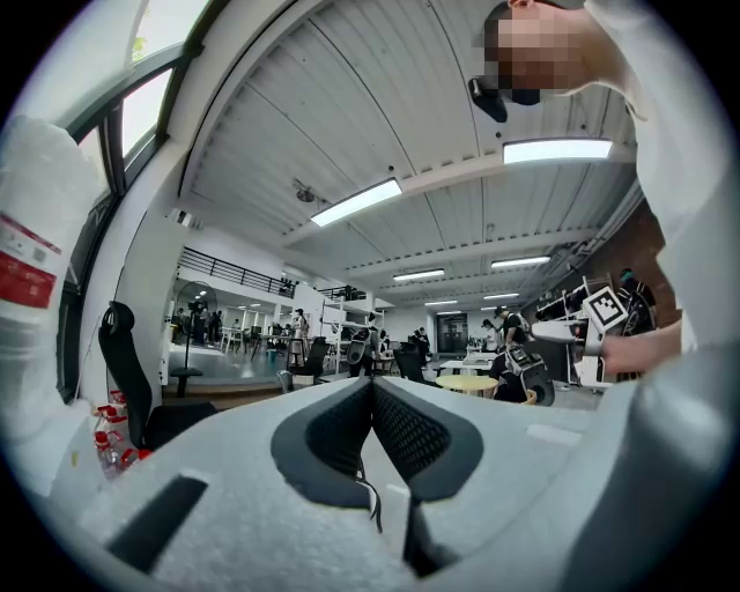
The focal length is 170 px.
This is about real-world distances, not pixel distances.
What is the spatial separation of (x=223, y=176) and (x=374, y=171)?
77.43 inches

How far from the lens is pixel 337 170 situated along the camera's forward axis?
1.770 metres

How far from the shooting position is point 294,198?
2.178 meters

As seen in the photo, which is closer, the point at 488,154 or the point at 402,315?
the point at 488,154

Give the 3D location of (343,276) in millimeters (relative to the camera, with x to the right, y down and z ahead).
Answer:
(-713, -402, 4673)

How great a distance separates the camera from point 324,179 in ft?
6.227

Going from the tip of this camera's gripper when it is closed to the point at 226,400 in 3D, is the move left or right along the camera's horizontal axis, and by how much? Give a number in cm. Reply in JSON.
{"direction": "left", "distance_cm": 193.0}

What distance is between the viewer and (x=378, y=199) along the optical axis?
174.1 centimetres

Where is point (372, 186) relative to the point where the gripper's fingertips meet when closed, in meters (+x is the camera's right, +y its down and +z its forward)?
(0.018, -1.116, 1.498)

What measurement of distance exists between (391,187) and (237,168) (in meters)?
1.896

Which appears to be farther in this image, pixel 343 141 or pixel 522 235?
pixel 522 235

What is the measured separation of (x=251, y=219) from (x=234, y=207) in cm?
37.2

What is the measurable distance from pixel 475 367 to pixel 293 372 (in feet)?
9.973

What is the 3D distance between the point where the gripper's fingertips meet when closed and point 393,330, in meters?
6.098

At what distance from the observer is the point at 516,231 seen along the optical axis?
2.545 meters

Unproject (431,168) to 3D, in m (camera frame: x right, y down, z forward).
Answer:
(0.692, -1.392, 1.666)

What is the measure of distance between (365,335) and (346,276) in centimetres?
196.3

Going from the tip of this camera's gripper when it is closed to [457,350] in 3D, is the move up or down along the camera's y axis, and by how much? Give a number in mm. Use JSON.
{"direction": "down", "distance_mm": 2154}

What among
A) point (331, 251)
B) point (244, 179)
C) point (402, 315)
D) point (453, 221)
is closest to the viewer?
point (244, 179)

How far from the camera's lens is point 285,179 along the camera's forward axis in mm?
1849

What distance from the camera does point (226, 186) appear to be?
1.797m

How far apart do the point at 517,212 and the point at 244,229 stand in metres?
4.440

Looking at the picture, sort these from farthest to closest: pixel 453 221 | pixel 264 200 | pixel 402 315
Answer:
1. pixel 402 315
2. pixel 453 221
3. pixel 264 200

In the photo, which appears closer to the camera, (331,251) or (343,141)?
(343,141)

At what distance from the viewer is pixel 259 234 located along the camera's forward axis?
2732 mm

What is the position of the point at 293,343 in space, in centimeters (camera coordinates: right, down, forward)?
(-180.2, 122.4, 379.1)

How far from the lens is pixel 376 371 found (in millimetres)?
3971
